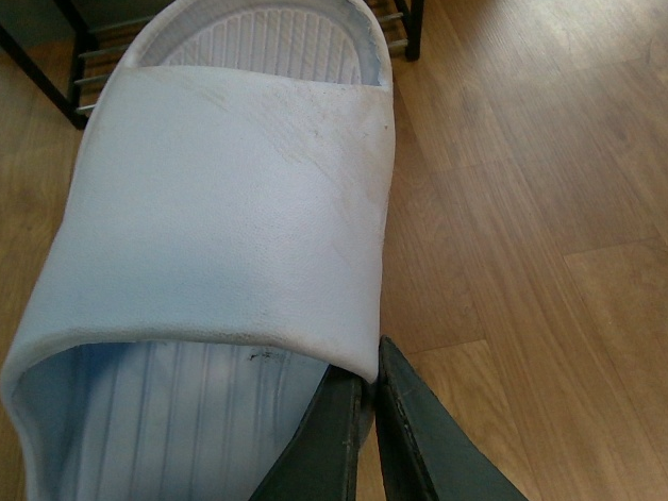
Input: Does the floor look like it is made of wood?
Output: Yes, the floor has a brown wood-plank look.
Input: depth from camera for the point at (590,65)
(Unit: millimeters)
Output: 649 millimetres
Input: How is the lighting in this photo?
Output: The lighting is rather dim, with a soft sheen on part of the floor.
Input: From the point at (521,307), how far is the slide located at (228,196) in millimeters?
Output: 484 millimetres
Input: Assess if the point at (249,408) is at a larger distance from the camera than the slide located at (228,196).
Output: yes
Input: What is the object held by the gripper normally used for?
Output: It is normally worn on the foot as casual, slip-on footwear.
